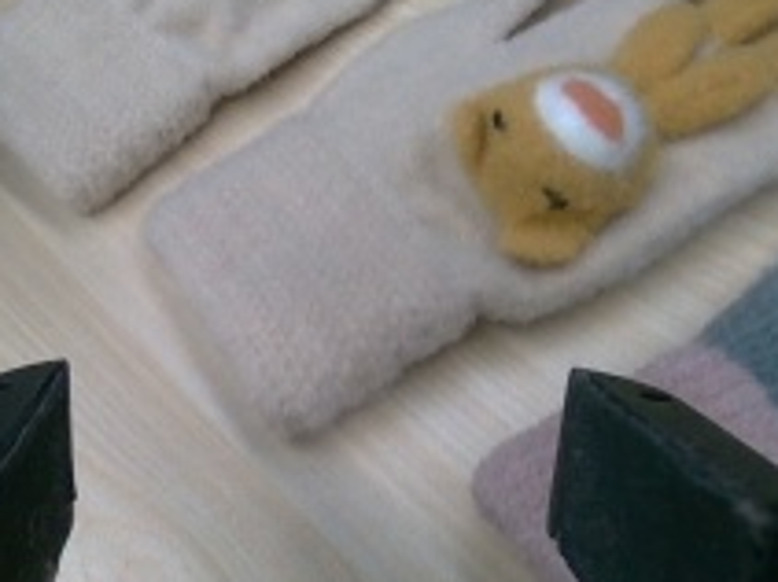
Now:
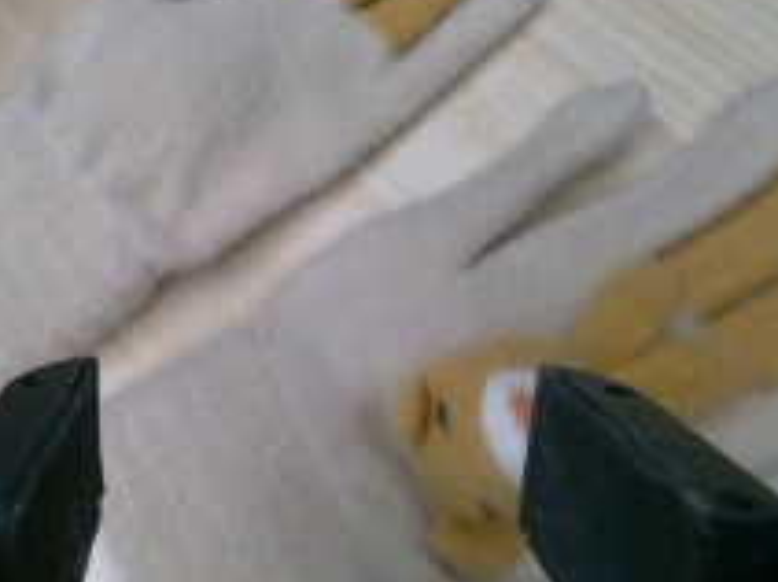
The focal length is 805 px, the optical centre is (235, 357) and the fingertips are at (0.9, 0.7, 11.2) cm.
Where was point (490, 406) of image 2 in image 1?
[543, 97]
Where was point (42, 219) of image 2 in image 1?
[102, 55]
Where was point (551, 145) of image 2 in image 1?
out of view
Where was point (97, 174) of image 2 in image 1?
[151, 14]
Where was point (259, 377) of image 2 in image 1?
[319, 144]
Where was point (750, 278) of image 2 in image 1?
[769, 9]
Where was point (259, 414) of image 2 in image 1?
[321, 172]
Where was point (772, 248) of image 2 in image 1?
out of view
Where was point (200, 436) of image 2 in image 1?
[267, 197]
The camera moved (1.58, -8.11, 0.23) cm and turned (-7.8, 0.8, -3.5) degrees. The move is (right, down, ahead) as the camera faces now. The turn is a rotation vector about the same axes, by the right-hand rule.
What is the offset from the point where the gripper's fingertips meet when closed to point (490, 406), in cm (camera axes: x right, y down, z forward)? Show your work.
In image 1: (543, 97)
Lens distortion: small
With the camera's turn undone = (543, 97) rotated by (7.8, -0.8, 3.5) degrees = (566, -8)
Shift in y = -8 − 406 = -414 px
Pixels from centre = -8 − 357 = -365 px
Depth = (focal length × move down − pixels from centre × move ahead) ÷ shift = (805 × (-8.11) − (-365) × 0.23) ÷ (-414) = (-6528.55 − (-83.95)) ÷ (-414) = -6444.6 ÷ (-414) = 15.6 cm
Right of the camera = (x − centre x) × depth ÷ focal length = (490 − 235) × 15.6 ÷ 805 = 4.9 cm
Down from the camera = (y − centre y) × depth ÷ focal length = (406 − 357) × 15.6 ÷ 805 = 0.9 cm
From the fingertips = (right, down, depth) − fingertips = (4.9, 0.9, 15.6) − (0.9, 0.7, 11.2) = (4.0, 0.2, 4.4) cm
Between the fingers? no
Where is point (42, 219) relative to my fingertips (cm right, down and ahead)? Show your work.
In image 1: (102, 55)
Lens distortion: small
With the camera's turn undone = (102, 55) rotated by (7.8, -0.8, 3.5) degrees = (105, -87)
Shift in y = -87 − 219 = -306 px
Pixels from centre = -87 − 357 = -444 px
Depth = (focal length × move down − pixels from centre × move ahead) ÷ shift = (805 × (-8.11) − (-444) × 0.23) ÷ (-306) = (-6528.55 − (-102.12)) ÷ (-306) = -6426.43 ÷ (-306) = 21.0 cm
Right of the camera = (x − centre x) × depth ÷ focal length = (42 − 235) × 21.0 ÷ 805 = -5.0 cm
Down from the camera = (y − centre y) × depth ÷ focal length = (219 − 357) × 21.0 ÷ 805 = -3.6 cm
From the fingertips = (right, down, depth) − fingertips = (-5.0, -3.6, 21.0) − (0.9, 0.7, 11.2) = (-5.9, -4.3, 9.8) cm
Between the fingers? no
